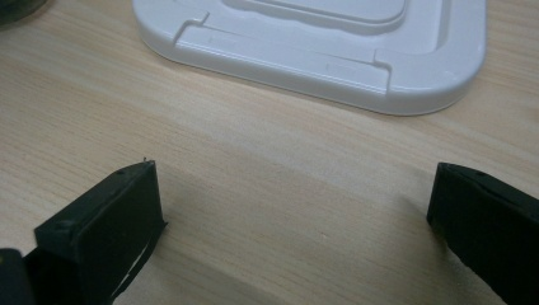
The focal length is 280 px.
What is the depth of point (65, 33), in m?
0.141
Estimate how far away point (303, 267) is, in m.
0.090
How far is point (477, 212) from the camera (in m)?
0.066
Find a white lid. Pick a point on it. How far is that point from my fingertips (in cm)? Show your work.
Where the fingertips would meet: pixel (290, 168), depth ≈ 11.2 cm
White lid: pixel (355, 57), depth ≈ 11.8 cm
Forward = object depth − fingertip depth = 11.8 − 11.2 = 0.6 cm
Right of the fingertips ≈ 2.8 cm
Down from the fingertips ≈ -4.7 cm
Distance = √(forward² + right² + down²) = √(0.6² + 2.8² + (-4.7)²) = 5.5 cm
